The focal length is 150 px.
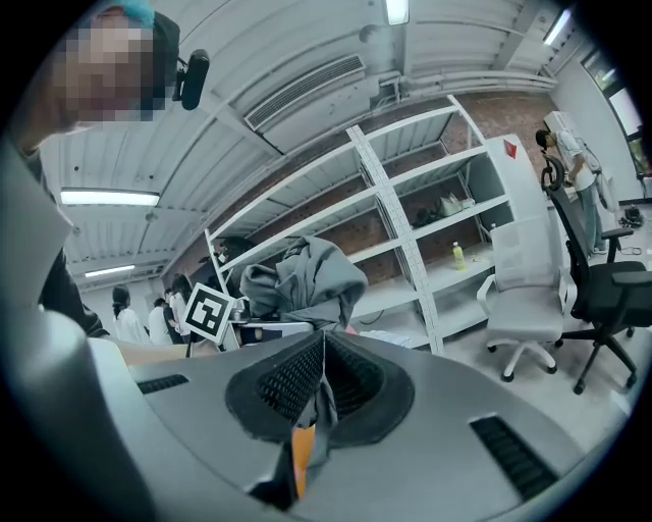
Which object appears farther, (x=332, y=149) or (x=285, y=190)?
(x=332, y=149)

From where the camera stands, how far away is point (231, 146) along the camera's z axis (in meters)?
1.60

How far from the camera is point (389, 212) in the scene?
107.3cm

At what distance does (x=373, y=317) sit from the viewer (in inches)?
71.05

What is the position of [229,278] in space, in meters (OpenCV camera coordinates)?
(-1.263, 0.272, 1.809)

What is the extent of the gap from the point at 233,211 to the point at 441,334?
3.23 meters

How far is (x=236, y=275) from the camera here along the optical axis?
2378 millimetres

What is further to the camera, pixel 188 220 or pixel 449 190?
pixel 188 220

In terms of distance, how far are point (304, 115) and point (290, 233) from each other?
4.367 feet

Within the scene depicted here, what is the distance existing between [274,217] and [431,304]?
206.2cm

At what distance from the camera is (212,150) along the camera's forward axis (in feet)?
4.90

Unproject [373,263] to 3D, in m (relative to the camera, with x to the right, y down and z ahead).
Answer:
(0.562, 0.066, 1.797)

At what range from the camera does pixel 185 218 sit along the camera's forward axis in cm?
248.0

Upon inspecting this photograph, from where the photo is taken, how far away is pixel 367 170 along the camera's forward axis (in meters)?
1.61

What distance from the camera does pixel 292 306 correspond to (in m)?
0.25

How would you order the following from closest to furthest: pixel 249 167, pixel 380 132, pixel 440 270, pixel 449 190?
pixel 380 132
pixel 440 270
pixel 449 190
pixel 249 167

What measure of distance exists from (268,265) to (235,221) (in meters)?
0.87

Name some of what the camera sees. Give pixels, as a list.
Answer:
- grey cloth (306,277)
